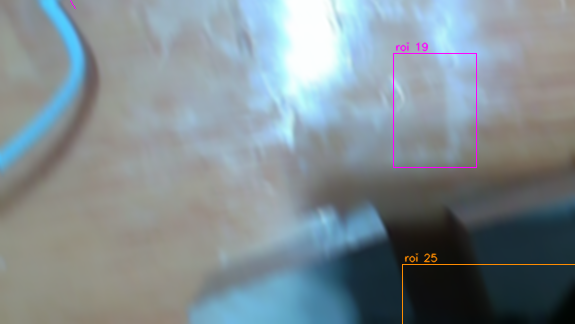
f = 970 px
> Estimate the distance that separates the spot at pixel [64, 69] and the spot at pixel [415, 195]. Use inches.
The 3D distance between the spot at pixel [64, 69] and the spot at pixel [415, 195] comes to 4.1 in.
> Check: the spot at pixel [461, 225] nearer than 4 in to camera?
no
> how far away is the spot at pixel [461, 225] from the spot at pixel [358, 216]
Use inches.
Measured in 3D, the distance from the spot at pixel [358, 216] to the spot at pixel [461, 225] is 1.4 in.
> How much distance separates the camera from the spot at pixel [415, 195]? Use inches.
From the viewpoint of this photo, the spot at pixel [415, 195] is 10.6 in away.
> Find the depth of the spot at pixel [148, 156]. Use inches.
The camera sees the spot at pixel [148, 156] at a depth of 10.7 in.
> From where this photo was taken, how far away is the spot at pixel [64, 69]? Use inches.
The distance between the camera and the spot at pixel [64, 69] comes out to 10.7 in.
